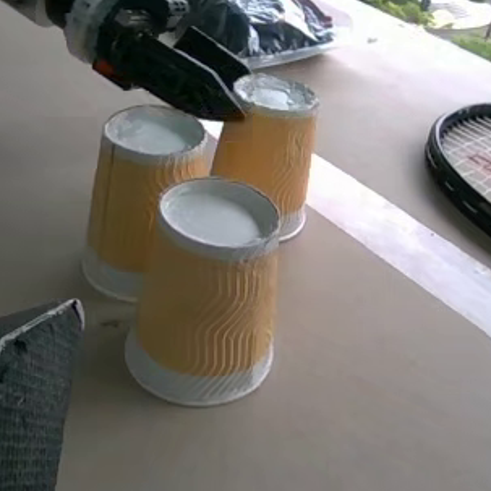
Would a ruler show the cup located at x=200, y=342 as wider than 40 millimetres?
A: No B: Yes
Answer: B: Yes
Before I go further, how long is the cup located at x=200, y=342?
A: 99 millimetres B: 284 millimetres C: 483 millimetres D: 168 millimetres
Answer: A: 99 millimetres
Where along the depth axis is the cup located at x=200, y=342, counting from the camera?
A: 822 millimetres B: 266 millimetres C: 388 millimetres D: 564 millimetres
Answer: B: 266 millimetres
